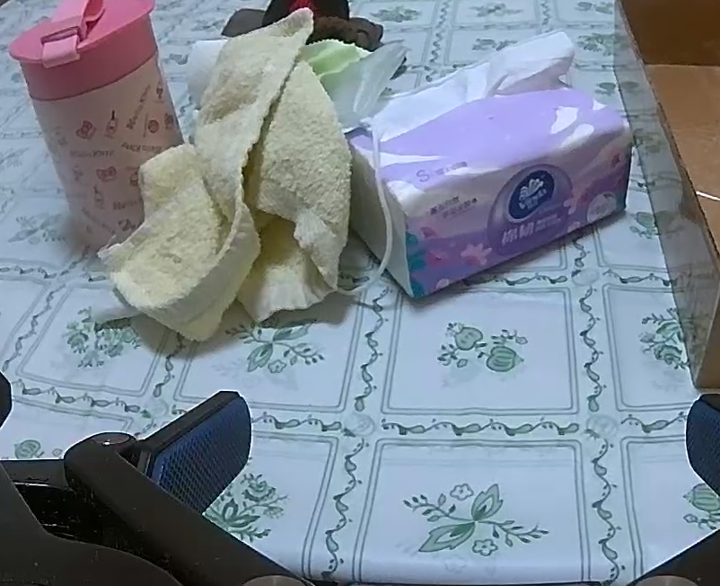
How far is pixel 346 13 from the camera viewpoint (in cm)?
44.3

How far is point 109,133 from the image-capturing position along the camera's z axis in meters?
0.349

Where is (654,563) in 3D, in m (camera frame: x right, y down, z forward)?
(0.101, 0.100, 0.211)

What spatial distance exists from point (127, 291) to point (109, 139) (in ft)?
0.292

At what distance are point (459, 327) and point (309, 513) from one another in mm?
111

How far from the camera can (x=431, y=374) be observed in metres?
0.293

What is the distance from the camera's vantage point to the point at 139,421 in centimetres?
29.7

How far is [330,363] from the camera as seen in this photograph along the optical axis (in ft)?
1.010

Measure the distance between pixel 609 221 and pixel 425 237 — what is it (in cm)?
11.6

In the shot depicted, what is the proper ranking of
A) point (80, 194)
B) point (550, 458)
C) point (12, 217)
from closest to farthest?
point (550, 458)
point (80, 194)
point (12, 217)

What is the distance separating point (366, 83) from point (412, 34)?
11.12 inches

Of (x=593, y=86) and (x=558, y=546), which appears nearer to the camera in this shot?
(x=558, y=546)

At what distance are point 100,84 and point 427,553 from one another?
278 millimetres

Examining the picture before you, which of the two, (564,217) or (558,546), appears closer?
(558,546)

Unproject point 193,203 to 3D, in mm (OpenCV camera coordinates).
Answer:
(-86, -44, 336)

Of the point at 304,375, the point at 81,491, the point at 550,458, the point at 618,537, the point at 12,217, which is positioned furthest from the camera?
the point at 12,217

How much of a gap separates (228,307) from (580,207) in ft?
0.613

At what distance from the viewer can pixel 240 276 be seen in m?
0.314

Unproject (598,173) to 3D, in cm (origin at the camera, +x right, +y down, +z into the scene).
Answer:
(11.9, -5.9, 31.9)

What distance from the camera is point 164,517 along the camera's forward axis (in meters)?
0.076

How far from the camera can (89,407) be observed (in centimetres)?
30.7

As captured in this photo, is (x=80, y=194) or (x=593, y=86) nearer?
(x=80, y=194)

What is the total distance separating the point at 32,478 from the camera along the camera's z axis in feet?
0.279
